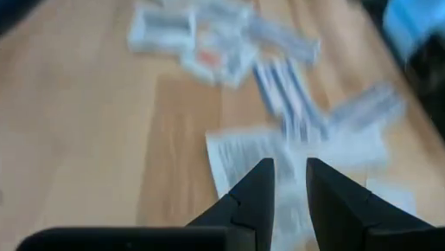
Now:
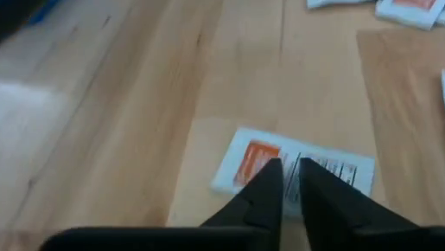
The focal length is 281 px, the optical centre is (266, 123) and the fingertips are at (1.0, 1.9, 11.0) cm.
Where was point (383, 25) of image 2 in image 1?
[181, 74]
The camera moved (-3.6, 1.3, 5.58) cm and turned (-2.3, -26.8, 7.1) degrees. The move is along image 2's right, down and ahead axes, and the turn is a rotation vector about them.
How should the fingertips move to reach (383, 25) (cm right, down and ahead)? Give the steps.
Same point in image 1: (181, 74)
Lens distortion: small
With the camera's turn undone = (181, 74) rotated by (2.3, 26.8, -7.1) degrees = (309, 66)
Disparity in x = 309 - 383 = -74 px
Pixels from centre = 309 - 266 = 43 px
Depth = (focal length × move right - pixels from centre × move ahead) / disparity = (281 × (-3.6) - 43 × 5.58) / (-74) = (-1011.6 - 239.94) / (-74) = -1251.54 / (-74) = 16.9 cm
Right of the camera = (x - centre x) × depth / focal length = (383 - 266) × 16.9 / 281 = 7.0 cm
Down from the camera = (y - centre y) × depth / focal length = (25 - 123) × 16.9 / 281 = -5.9 cm
Offset = (right, down, depth) - fingertips = (7.0, -5.9, 16.9) - (1.0, 1.9, 11.0) = (6.0, -7.8, 5.9) cm
Between the fingers? no
